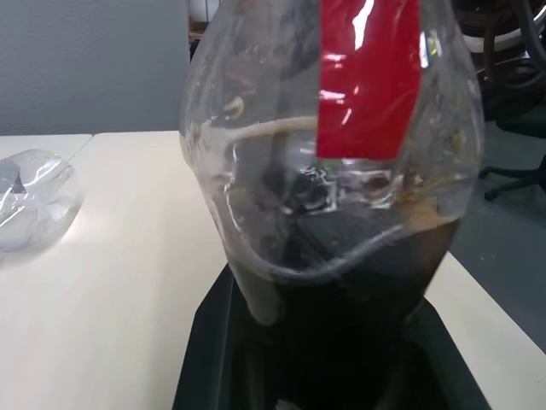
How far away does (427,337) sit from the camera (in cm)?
6.4

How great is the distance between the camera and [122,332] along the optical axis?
201 millimetres

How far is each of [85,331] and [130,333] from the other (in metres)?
0.027

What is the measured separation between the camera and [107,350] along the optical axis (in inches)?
7.51

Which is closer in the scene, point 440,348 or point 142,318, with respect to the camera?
point 440,348

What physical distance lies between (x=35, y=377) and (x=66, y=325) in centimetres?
3.2

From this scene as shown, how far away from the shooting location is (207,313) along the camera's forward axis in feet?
0.210

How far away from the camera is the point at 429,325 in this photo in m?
0.066

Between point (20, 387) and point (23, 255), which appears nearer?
point (20, 387)

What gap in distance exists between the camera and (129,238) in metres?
0.273

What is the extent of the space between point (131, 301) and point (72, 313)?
0.037 meters

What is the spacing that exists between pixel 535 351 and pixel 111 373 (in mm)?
246

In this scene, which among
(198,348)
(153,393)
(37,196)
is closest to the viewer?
(198,348)

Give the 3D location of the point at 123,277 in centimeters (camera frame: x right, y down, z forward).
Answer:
(-10.6, 5.0, 23.8)

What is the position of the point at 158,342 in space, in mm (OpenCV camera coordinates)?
(-67, 79, 196)

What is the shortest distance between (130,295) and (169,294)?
1.03 inches

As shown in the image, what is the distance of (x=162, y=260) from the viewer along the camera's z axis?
0.829ft

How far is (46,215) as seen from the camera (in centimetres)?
25.0

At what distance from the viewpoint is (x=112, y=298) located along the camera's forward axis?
222mm

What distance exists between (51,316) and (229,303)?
0.661ft

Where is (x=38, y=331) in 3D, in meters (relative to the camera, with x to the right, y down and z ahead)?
(-0.142, 0.076, 0.201)

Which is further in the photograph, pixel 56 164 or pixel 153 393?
pixel 56 164

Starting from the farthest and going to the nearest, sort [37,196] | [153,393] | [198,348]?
[37,196] → [153,393] → [198,348]
